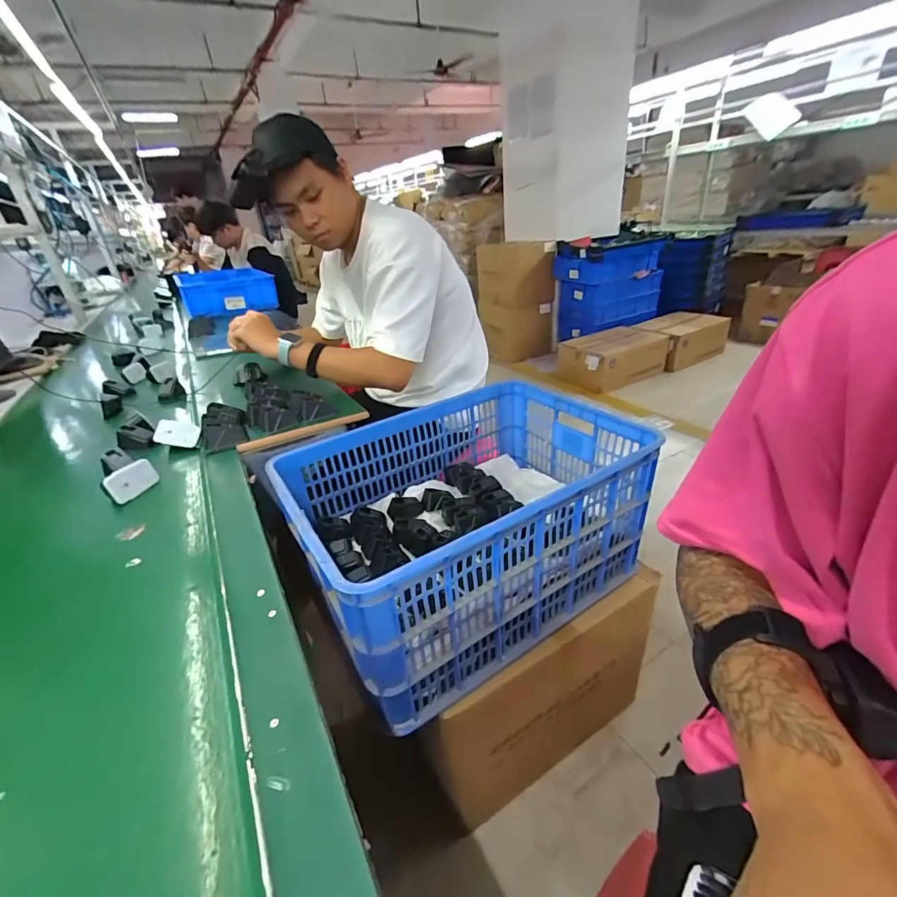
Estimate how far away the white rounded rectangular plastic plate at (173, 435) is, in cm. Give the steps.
Edges: (154, 430), (200, 437)
Physical size ≈ 8.2 cm
Size in pixels = √((200 - 154)² + (437 - 430)²) = 47 px
Focal length ≈ 430 px
Distance from the camera = focal length · physical size / size in pixels = 430 · 8.2 / 47 = 75.0 cm
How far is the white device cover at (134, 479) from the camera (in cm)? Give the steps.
Edges: (107, 495), (154, 467)
Physical size ≈ 8.2 cm
Size in pixels = √((154 - 107)² + (495 - 467)²) = 55 px
Distance from the camera = focal length · physical size / size in pixels = 430 · 8.2 / 55 = 64.1 cm
